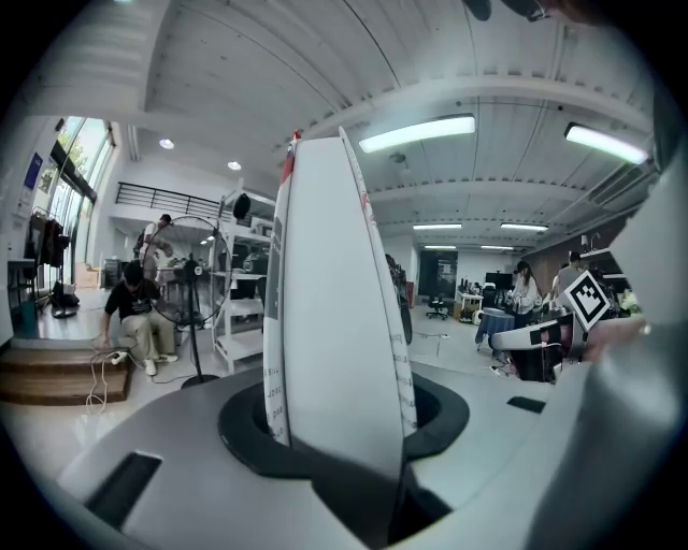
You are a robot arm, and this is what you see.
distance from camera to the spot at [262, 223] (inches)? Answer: 70.8
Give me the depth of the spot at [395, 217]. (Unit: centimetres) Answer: 443.4
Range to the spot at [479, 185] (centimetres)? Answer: 215.9
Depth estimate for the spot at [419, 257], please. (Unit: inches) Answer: 249.4
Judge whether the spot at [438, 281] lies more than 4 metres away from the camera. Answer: Yes
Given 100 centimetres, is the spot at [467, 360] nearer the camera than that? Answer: No
